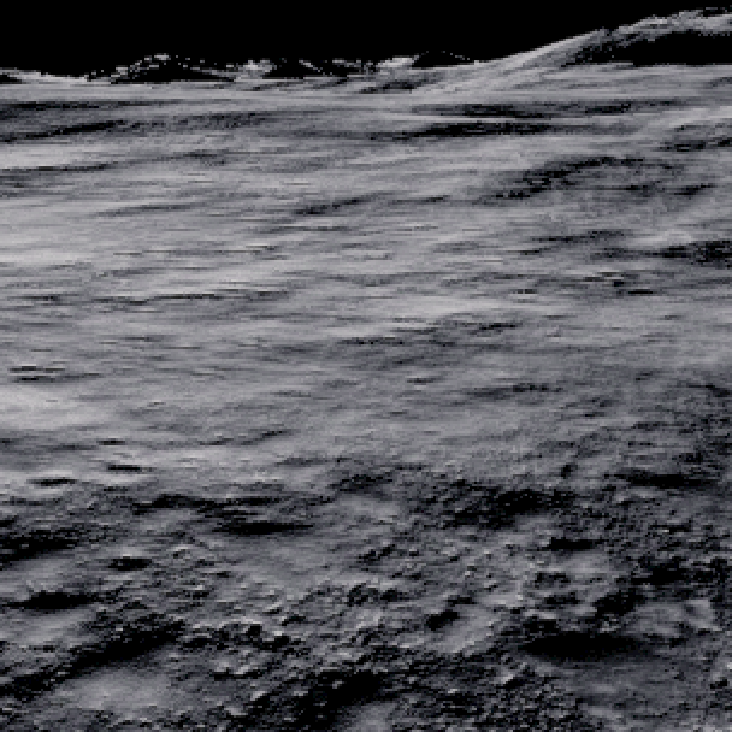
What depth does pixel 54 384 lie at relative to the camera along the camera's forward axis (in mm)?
13952

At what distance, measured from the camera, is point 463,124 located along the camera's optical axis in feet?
212

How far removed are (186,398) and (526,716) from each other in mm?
8566

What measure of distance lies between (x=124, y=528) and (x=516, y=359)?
8.76 metres

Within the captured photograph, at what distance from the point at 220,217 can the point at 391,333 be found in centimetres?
1684

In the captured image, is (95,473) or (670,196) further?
(670,196)

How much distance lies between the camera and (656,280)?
21.3 m

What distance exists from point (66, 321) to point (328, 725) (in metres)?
13.2

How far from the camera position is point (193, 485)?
10.5m

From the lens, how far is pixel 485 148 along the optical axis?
5052cm

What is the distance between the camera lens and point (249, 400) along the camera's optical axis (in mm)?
13421

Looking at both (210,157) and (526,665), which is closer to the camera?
(526,665)

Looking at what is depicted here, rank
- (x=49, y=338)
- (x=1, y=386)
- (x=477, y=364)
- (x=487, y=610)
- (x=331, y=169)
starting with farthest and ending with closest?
(x=331, y=169) > (x=49, y=338) > (x=477, y=364) > (x=1, y=386) > (x=487, y=610)

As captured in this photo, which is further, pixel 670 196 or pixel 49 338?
pixel 670 196

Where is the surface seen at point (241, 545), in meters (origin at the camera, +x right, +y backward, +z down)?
(-1.44, -9.18, 2.16)

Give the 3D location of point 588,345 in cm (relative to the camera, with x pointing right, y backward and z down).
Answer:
(482, -1631, -40)

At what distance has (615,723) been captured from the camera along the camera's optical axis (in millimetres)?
6534

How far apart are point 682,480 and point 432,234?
1811 centimetres

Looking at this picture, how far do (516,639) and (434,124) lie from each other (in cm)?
6150

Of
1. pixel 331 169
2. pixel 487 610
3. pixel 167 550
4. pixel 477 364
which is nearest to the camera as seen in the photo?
pixel 487 610

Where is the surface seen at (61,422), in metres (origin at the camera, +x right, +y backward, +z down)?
(-4.55, -12.34, 0.94)

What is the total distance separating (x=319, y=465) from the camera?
1127 centimetres

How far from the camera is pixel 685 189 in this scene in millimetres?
35918
